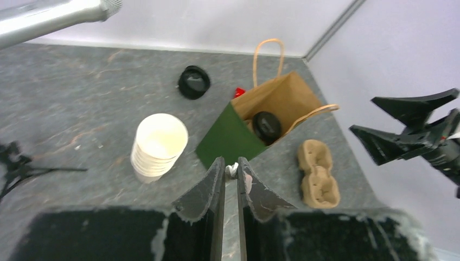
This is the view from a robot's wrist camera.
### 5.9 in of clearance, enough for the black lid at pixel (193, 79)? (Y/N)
Y

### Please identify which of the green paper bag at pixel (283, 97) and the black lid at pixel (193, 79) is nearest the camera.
the green paper bag

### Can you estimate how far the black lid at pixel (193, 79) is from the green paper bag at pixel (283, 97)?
0.283 m

